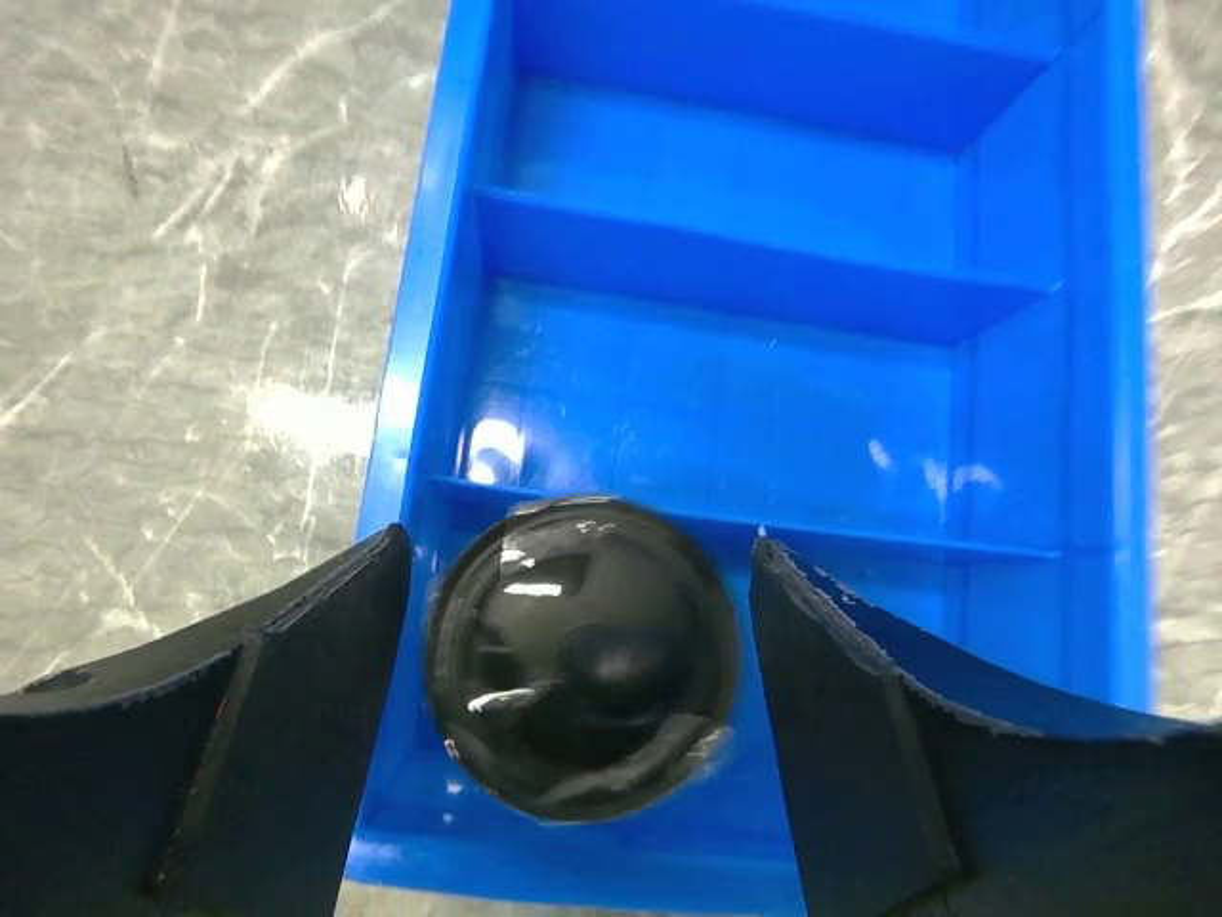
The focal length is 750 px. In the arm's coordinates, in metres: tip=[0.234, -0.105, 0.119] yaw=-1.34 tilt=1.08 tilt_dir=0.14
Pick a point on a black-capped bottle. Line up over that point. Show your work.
Black-capped bottle: at (583, 656)
Going straight down, the gripper lands at: (578, 552)
Offset right in the image ≈ 0.001 m
Offset up in the image ≈ -0.020 m
Image right, in the arm's axes = (cos(yaw), sin(yaw)) = (cos(-1.34), sin(-1.34)) = (0.229, -0.973)
Image up, in the arm's axes = (-sin(yaw), cos(yaw)) = (0.973, 0.229)
Move = offset right × image right + offset up × image up = 0.001 × (0.229, -0.973) + (-0.020) × (0.973, 0.229) = (-0.019, -0.006) m
New position = tip + move = (0.234, -0.105) + (-0.019, -0.006) = (0.215, -0.111) m
Distance to move = √((-0.019)² + (-0.006)²) = 0.01992 m
Already lined up (within 0.02 m)? 0.01992 < 0.02, so yes
